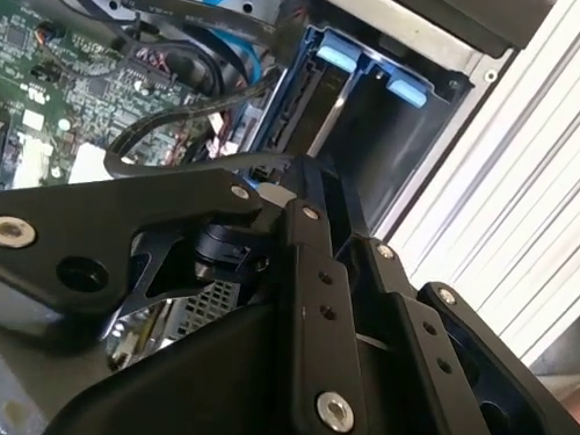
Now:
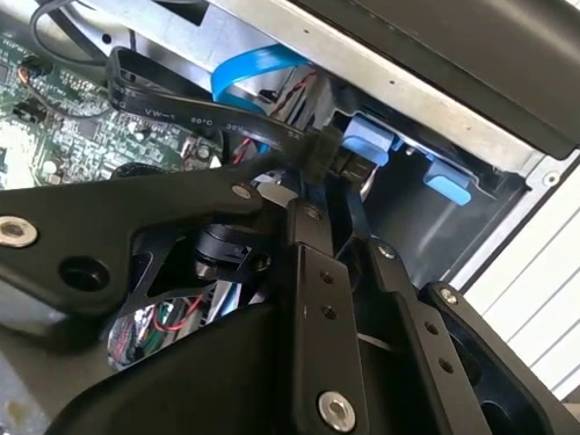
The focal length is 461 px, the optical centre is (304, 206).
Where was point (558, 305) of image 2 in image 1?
[538, 251]
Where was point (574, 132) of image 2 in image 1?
[506, 32]
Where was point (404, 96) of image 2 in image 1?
[362, 5]
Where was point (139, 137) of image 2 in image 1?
[145, 93]
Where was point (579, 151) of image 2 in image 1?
[511, 50]
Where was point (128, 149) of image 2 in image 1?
[134, 106]
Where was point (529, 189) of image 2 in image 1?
[473, 86]
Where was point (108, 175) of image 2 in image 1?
[117, 135]
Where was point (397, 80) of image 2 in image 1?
out of view
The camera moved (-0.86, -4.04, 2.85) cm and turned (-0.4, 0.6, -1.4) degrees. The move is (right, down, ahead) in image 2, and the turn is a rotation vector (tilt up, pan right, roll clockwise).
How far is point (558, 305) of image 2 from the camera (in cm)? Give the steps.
Match in image 1: (538, 251)
Lens distortion: small
Corrected for the turn = (538, 251) rotated by (0.4, -0.6, 1.4) degrees = (531, 253)
Shift in y = 253 − 305 = -52 px
Pixels from centre = 253 − 206 = 47 px
Depth = (focal length × move down − pixels from centre × move ahead) ÷ shift = (461 × (-4.04) − 47 × 2.85) ÷ (-52) = (-1862.44 − 133.95) ÷ (-52) = -1996.39 ÷ (-52) = 38.4 cm
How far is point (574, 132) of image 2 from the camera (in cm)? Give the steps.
Match in image 1: (506, 32)
Lens distortion: small
Corrected for the turn = (506, 32) rotated by (0.4, -0.6, 1.4) degrees = (505, 34)
Shift in y = 34 − 132 = -98 px
Pixels from centre = 34 − 206 = -172 px
Depth = (focal length × move down − pixels from centre × move ahead) ÷ shift = (461 × (-4.04) − (-172) × 2.85) ÷ (-98) = (-1862.44 − (-490.2)) ÷ (-98) = -1372.24 ÷ (-98) = 14.0 cm
